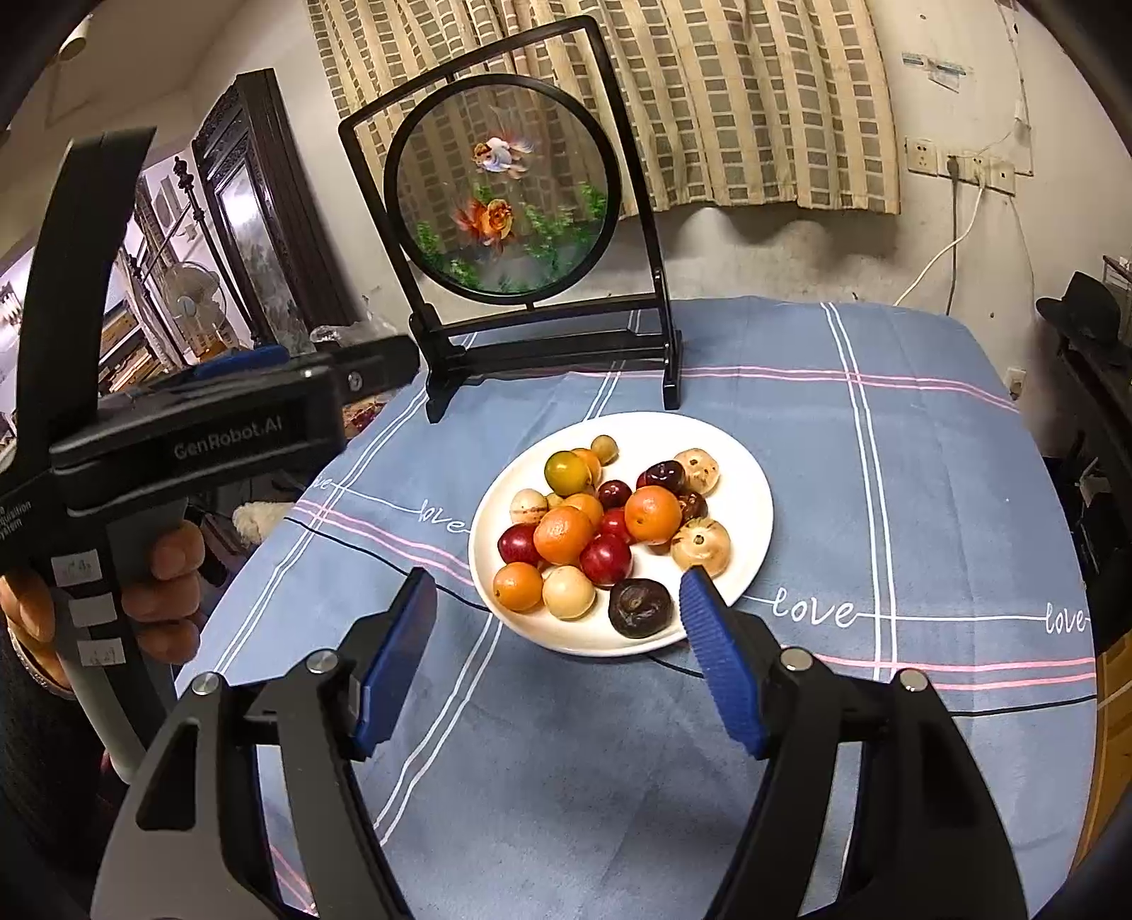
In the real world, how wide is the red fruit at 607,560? Maybe 3.7 centimetres.
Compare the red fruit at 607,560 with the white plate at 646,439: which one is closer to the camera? It looks like the red fruit is nearer.
